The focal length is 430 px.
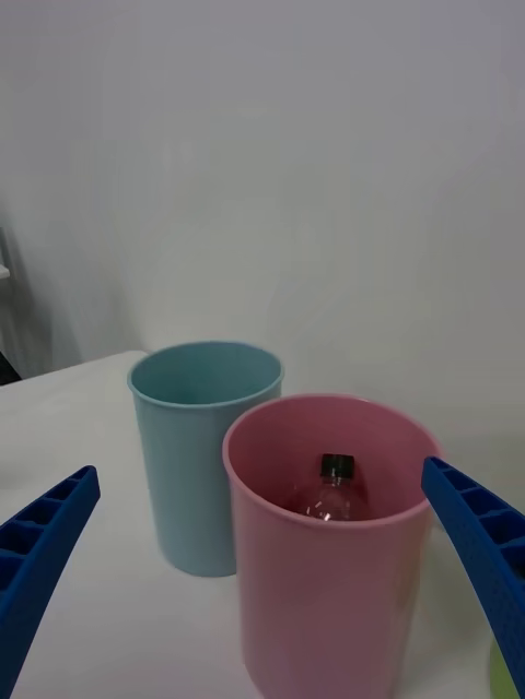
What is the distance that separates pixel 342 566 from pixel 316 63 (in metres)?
0.516

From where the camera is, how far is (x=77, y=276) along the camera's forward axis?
4.329 ft

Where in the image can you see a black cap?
[338, 466]

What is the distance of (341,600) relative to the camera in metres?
0.279

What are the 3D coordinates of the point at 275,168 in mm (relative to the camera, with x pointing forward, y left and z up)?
(580, -23, 249)

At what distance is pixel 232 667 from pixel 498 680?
222 mm

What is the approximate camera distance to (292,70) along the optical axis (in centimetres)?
51.5

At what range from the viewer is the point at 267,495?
1.320 ft

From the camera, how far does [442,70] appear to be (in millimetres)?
391

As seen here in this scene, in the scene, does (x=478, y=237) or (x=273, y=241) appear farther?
(x=273, y=241)

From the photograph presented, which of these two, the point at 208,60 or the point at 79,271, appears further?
the point at 79,271

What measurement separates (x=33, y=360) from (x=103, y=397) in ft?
5.022

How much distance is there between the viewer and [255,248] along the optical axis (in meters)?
0.656

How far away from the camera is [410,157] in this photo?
1.428 ft

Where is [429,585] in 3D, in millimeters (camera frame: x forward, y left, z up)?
(456, -184, -250)

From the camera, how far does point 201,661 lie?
1.271 ft

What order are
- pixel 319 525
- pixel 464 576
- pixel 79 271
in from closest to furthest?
pixel 319 525
pixel 464 576
pixel 79 271

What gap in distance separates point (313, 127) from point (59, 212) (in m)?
1.021
